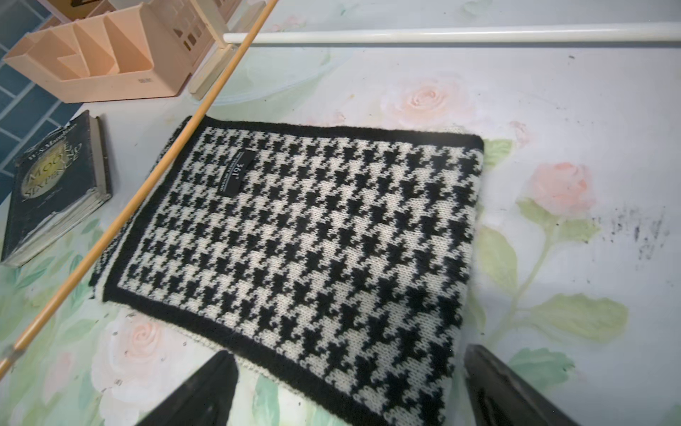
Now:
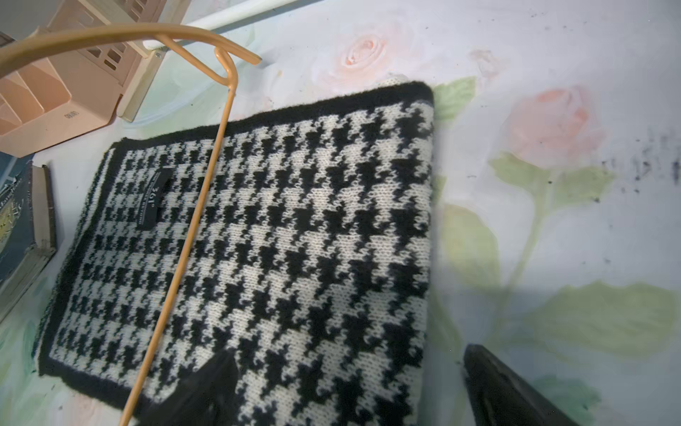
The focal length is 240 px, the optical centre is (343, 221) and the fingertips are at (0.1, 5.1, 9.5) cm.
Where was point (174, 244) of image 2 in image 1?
[255, 213]
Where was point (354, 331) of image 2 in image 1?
[415, 298]
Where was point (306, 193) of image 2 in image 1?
[381, 195]
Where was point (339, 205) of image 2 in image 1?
[407, 209]
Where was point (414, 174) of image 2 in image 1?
[468, 198]
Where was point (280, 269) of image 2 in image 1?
[356, 247]
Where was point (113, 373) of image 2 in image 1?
[192, 306]
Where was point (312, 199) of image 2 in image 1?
[386, 201]
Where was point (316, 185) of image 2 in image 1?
[390, 191]
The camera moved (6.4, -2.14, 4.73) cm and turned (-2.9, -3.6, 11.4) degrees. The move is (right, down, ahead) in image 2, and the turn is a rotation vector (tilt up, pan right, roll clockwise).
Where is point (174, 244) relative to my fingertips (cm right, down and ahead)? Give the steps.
In image 1: (255, 213)
Lens distortion: small
With the camera's turn undone = (255, 213) rotated by (2.9, 3.6, -11.4) degrees = (271, 217)
Shift in x = 271 - 174 = 97 px
Pixels from centre = 271 - 343 = -72 px
Depth = (focal length · move right - pixels from centre · move ahead) / shift = (240 · 6.4 - (-72) · 4.73) / 97 = (1536 - (-340.56)) / 97 = 1876.56 / 97 = 19.3 cm
Right of the camera ≈ -13.7 cm
Down from the camera ≈ 1.8 cm
Offset = (right, down, depth) - fingertips = (-13.7, 1.8, 19.3) - (0.1, 5.1, 9.5) = (-13.8, -3.3, 9.8) cm
Between the fingers? no
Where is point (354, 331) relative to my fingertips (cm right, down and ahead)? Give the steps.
In image 1: (415, 298)
Lens distortion: small
With the camera's turn undone = (415, 298) rotated by (2.9, 3.6, -11.4) degrees = (443, 269)
Shift in x = 443 - 354 = 89 px
Pixels from centre = 443 - 343 = 100 px
Depth = (focal length · move right - pixels from centre · move ahead) / shift = (240 · 6.4 - 100 · 4.73) / 89 = (1536 - 473) / 89 = 1063 / 89 = 11.9 cm
Right of the camera ≈ 0.5 cm
Down from the camera ≈ 5.2 cm
Offset = (right, down, depth) - fingertips = (0.5, 5.2, 11.9) - (0.1, 5.1, 9.5) = (0.4, 0.1, 2.4) cm
Between the fingers? no
